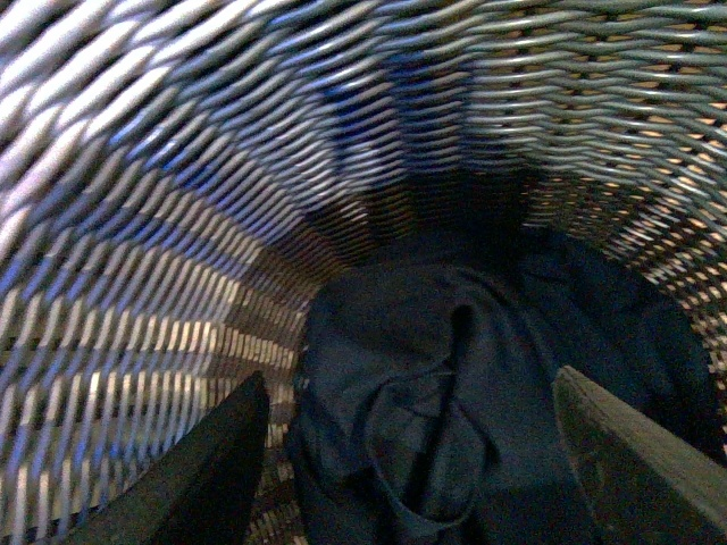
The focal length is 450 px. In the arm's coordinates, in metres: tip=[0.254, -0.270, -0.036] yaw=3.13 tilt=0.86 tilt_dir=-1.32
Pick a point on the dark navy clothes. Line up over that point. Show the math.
Dark navy clothes: pixel (477, 387)
Spot straight below the gripper: (458, 401)
Offset right in the picture ~ 0.011 m
Offset up in the picture ~ 0.007 m
Picture right, in the arm's axes = (cos(yaw), sin(yaw)) = (cos(3.13), sin(3.13)) = (-1.000, 0.012)
Picture up, in the arm's axes = (-sin(yaw), cos(yaw)) = (-0.012, -1.000)
Move = offset right * picture right + offset up * picture up = 0.011 * (-1.000, 0.012) + 0.007 * (-0.012, -1.000) = (-0.011, -0.007) m
Goal = tip + move = (0.254, -0.270) + (-0.011, -0.007) = (0.243, -0.277) m
Length of the move = sqrt((-0.011)**2 + (-0.007)**2) = 0.013 m
Lined up before moving (within 0.02 m)? 0.013 < 0.02, so yes
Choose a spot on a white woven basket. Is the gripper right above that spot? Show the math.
White woven basket: pixel (172, 227)
Spot straight below the gripper: (458, 401)
Offset right in the picture ~ -0.113 m
Offset up in the picture ~ 0.071 m
Picture right, in the arm's axes = (cos(yaw), sin(yaw)) = (cos(3.13), sin(3.13)) = (-1.000, 0.012)
Picture up, in the arm's axes = (-sin(yaw), cos(yaw)) = (-0.012, -1.000)
Move = offset right * picture right + offset up * picture up = -0.113 * (-1.000, 0.012) + 0.071 * (-0.012, -1.000) = (0.112, -0.072) m
Goal = tip + move = (0.254, -0.270) + (0.112, -0.072) = (0.366, -0.342) m
Length of the move = sqrt(0.112**2 + (-0.072)**2) = 0.133 m
Lined up (within 0.02 m)? 0.133 >= 0.02, so no
